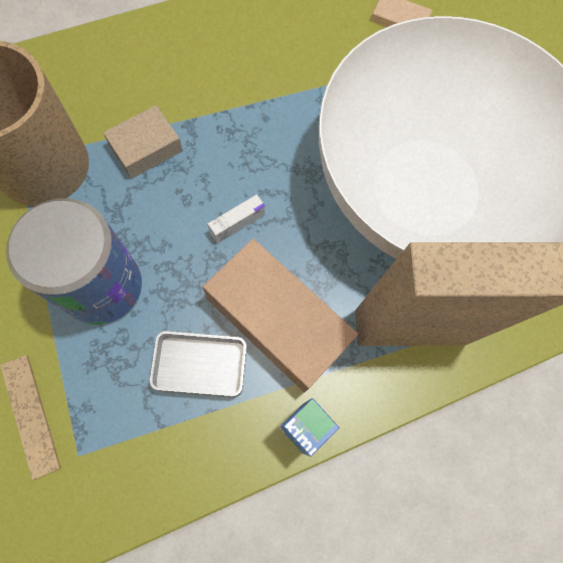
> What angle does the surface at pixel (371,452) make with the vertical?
90 deg
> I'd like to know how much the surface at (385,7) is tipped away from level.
0 deg
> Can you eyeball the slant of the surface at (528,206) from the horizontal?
47 deg
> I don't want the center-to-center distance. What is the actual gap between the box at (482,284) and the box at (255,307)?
7 millimetres
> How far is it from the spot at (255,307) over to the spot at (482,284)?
187 millimetres
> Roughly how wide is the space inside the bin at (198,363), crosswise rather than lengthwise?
46 millimetres
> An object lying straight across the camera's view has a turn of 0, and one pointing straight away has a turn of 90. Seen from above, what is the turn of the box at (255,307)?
43 deg
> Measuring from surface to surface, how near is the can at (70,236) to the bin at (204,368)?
39 millimetres
